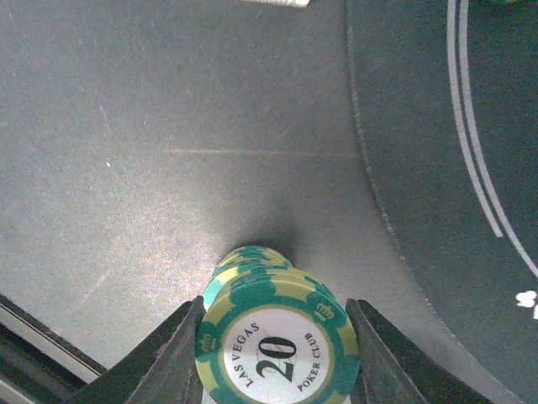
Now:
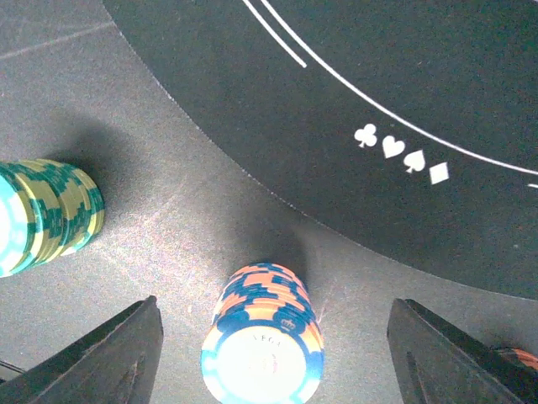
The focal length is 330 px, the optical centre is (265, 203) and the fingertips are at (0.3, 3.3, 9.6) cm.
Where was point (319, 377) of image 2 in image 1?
out of view
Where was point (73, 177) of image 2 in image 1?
[267, 255]
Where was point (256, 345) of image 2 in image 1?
out of view
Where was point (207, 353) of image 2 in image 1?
out of view
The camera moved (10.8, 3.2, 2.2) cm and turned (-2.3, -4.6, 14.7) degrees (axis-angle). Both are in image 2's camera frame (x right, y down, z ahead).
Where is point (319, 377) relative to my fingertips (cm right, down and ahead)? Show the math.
Same point in image 1: out of view, so can't triangulate
Estimated depth ≈ 10.7 cm
Right of the camera = (x − centre x) × depth ÷ focal length = (319 − 265) × 10.7 ÷ 330 = 1.8 cm
Down from the camera = (y − centre y) × depth ÷ focal length = (377 − 203) × 10.7 ÷ 330 = 5.6 cm
From the fingertips = (right, down, depth) − fingertips = (1.8, 5.6, 10.7) − (0.3, 3.3, 9.6) = (1.5, 2.3, 1.1) cm
Between the fingers? no
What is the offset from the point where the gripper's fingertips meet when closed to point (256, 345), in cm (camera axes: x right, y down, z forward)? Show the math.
Same point in image 1: out of view, so can't triangulate
Estimated depth ≈ 10.2 cm
Right of the camera = (x − centre x) × depth ÷ focal length = (256 − 265) × 10.2 ÷ 330 = -0.3 cm
Down from the camera = (y − centre y) × depth ÷ focal length = (345 − 203) × 10.2 ÷ 330 = 4.4 cm
From the fingertips = (right, down, depth) − fingertips = (-0.3, 4.4, 10.2) − (0.3, 3.3, 9.6) = (-0.6, 1.1, 0.6) cm
Between the fingers? maybe
